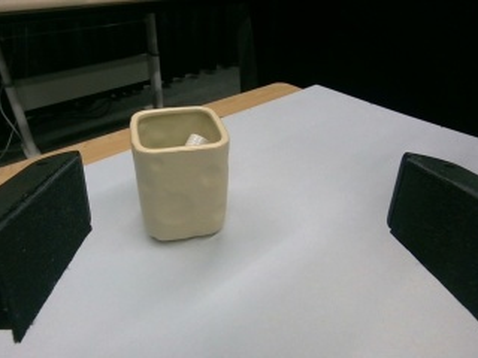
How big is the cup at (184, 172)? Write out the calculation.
Physical size ≈ 12.8 cm
Edge pixels: (174, 107), (194, 235)
Apparent size = √((194 − 174)² + (235 − 107)²) = 130 px
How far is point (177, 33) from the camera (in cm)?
239.9
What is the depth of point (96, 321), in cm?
25.6
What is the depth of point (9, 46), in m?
1.731
